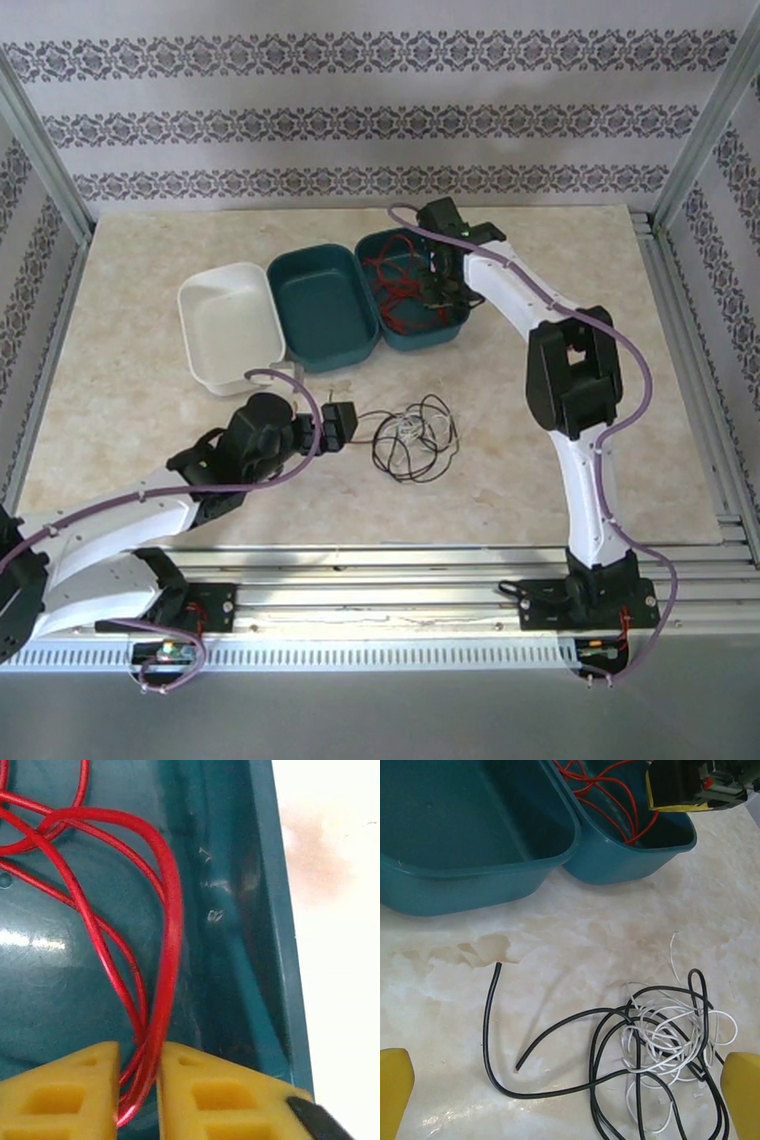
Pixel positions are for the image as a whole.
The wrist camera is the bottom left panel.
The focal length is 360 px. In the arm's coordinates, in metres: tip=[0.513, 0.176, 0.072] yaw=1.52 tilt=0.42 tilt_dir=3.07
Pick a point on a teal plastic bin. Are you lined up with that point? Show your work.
Teal plastic bin: pixel (270, 883)
Where the gripper would land: (136, 1012)
Gap right in the image ≈ 0.031 m
Gap up in the image ≈ 0.046 m
Image right, in the arm's axes = (cos(yaw), sin(yaw)) = (cos(1.52), sin(1.52)) = (0.051, 0.999)
Image up, in the arm's axes = (-sin(yaw), cos(yaw)) = (-0.999, 0.051)
Move = gap right · image right + gap up · image up = 0.031 · (0.051, 0.999) + 0.046 · (-0.999, 0.051) = (-0.044, 0.033) m
Target = tip + move = (0.513, 0.176) + (-0.044, 0.033) = (0.469, 0.209) m
Length of the move = √((-0.044)² + 0.033²) = 0.055 m
Lined up (within 0.02 m)? 0.055 ≥ 0.02, so no
